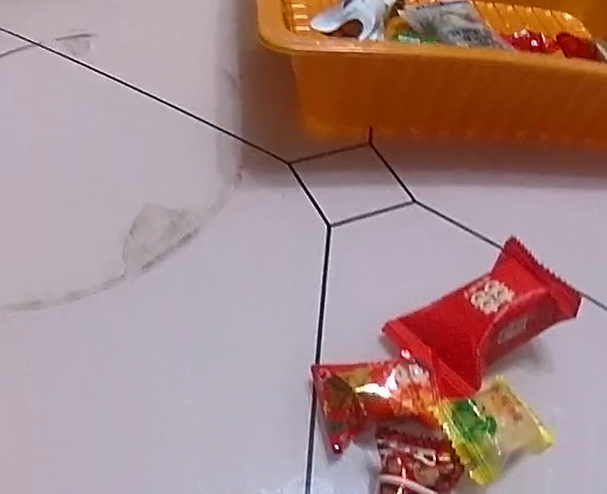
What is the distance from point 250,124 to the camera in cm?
34.5

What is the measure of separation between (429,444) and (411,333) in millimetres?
50

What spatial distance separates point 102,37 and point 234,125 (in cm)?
13.1

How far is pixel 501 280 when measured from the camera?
244mm

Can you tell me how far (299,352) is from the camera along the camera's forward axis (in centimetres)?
25.4

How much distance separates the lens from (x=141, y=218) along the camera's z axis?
29.6 centimetres

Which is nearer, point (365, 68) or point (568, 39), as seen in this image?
point (365, 68)

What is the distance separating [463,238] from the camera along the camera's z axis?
0.300m

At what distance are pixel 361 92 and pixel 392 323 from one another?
0.390 ft

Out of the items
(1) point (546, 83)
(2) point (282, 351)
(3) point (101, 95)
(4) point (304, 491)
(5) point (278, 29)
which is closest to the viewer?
(4) point (304, 491)

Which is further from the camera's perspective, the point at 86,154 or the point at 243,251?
the point at 86,154

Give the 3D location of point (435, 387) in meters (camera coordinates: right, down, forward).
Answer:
(0.046, 0.049, 0.227)

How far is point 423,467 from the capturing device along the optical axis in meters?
0.207

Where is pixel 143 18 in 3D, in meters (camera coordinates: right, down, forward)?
(-0.107, -0.153, 0.415)

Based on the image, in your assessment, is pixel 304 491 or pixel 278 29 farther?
pixel 278 29

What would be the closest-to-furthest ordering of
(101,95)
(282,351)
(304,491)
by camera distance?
1. (304,491)
2. (282,351)
3. (101,95)

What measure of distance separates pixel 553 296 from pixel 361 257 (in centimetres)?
8.7

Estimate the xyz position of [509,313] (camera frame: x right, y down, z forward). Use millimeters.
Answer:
(75, 23, 233)

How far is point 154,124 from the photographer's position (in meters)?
0.341

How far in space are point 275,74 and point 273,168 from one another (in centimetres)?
8.2

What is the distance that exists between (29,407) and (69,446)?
2.4 centimetres

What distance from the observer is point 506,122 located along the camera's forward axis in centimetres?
33.7

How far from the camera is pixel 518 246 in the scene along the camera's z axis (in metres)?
0.265
